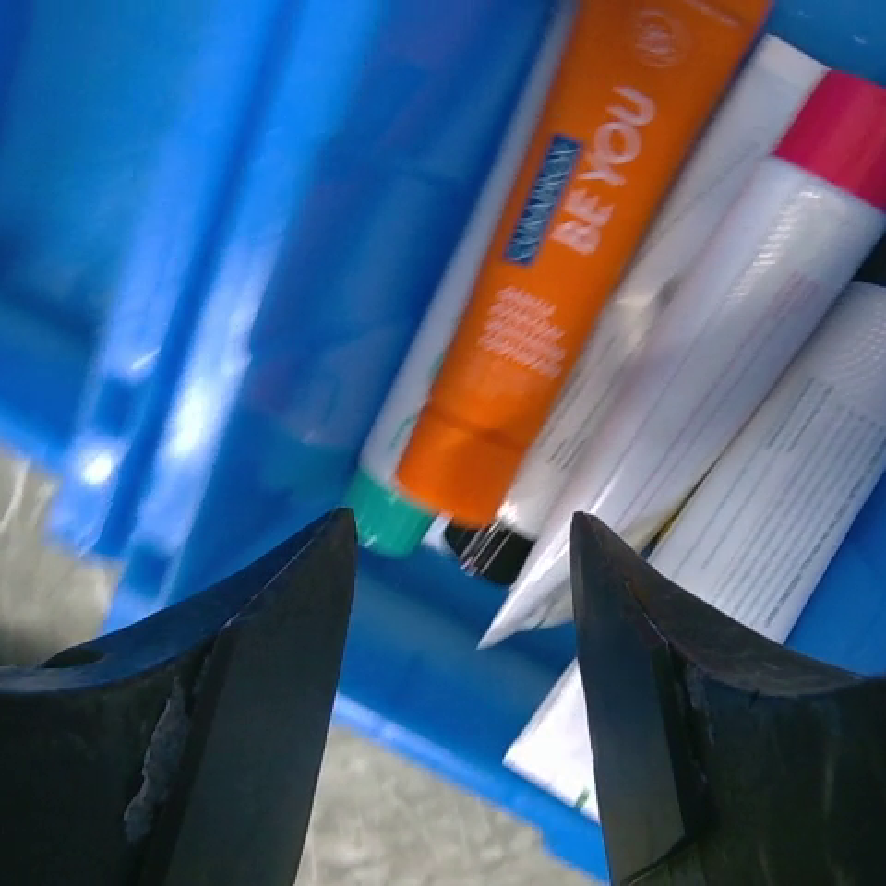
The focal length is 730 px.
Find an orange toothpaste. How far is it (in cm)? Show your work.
Pixel: (646, 69)
Opposite edges: (507, 204), (624, 268)
Size in pixels = √((624 - 507)² + (268 - 204)²) = 133 px
Real size ≈ 3.2 cm
Distance from the camera = focal length × real size / size in pixels = 730 × 3.2 / 133 = 17.6 cm
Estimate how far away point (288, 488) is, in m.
0.17
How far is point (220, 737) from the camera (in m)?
0.08
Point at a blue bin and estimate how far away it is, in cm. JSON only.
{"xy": [174, 216], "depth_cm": 11.5}
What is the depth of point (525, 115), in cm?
18.6
